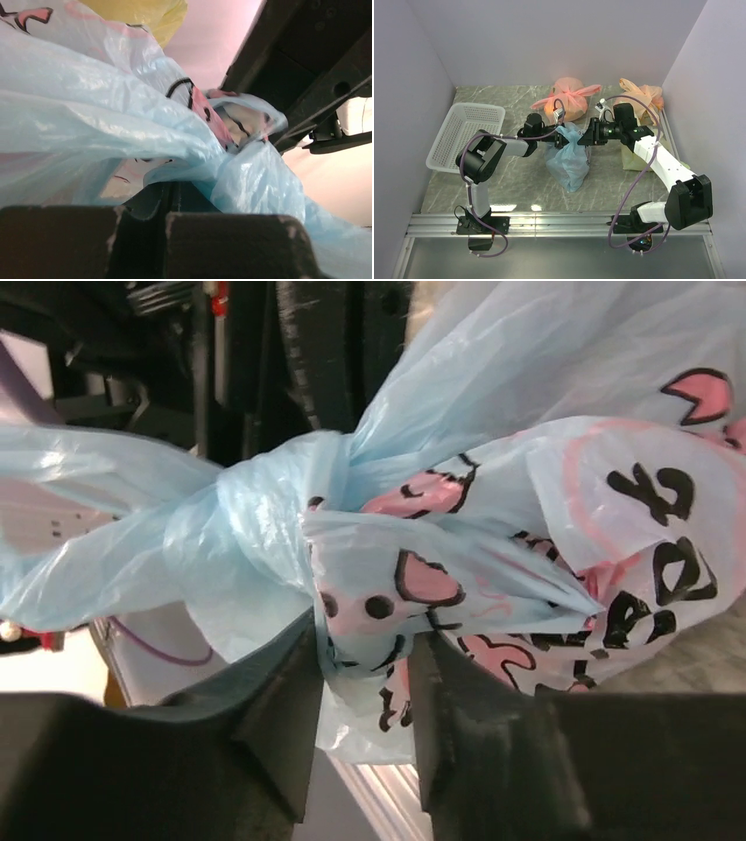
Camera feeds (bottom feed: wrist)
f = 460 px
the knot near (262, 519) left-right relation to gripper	left
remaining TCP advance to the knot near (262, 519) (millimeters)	12
